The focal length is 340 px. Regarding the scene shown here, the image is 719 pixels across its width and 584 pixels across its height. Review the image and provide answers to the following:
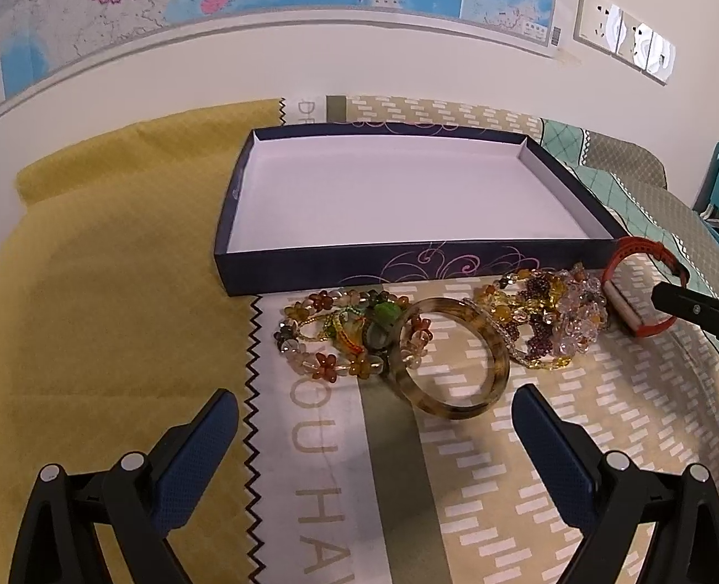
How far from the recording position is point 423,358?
0.16 metres

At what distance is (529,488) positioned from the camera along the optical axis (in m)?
0.12

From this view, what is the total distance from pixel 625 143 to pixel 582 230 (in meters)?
0.36

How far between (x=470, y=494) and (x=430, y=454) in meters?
0.03

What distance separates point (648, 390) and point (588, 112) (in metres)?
0.46

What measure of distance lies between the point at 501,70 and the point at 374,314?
38.6 centimetres

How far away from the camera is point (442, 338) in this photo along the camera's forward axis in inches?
6.83

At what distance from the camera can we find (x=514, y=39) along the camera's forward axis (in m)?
0.31

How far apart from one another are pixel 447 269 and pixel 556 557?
0.546 ft

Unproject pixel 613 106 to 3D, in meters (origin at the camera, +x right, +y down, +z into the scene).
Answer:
(0.409, -0.306, 0.373)

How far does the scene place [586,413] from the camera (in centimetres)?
14.0

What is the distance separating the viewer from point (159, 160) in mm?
332

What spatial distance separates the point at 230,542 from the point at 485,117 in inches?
18.51

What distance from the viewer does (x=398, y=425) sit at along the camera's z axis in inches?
5.48

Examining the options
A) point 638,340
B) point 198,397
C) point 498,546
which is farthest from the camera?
point 638,340

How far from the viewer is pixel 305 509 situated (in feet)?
0.36

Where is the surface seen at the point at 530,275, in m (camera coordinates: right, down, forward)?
(0.114, -0.011, 0.205)

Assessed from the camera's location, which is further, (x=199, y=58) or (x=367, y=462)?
(x=199, y=58)

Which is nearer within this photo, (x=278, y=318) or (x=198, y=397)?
(x=198, y=397)

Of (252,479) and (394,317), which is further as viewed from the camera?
(394,317)

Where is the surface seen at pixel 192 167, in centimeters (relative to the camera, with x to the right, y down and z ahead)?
(-17.7, -13.1, 30.9)

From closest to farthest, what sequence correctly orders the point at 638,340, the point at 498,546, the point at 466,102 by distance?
1. the point at 498,546
2. the point at 638,340
3. the point at 466,102

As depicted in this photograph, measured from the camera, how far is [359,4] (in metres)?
0.28
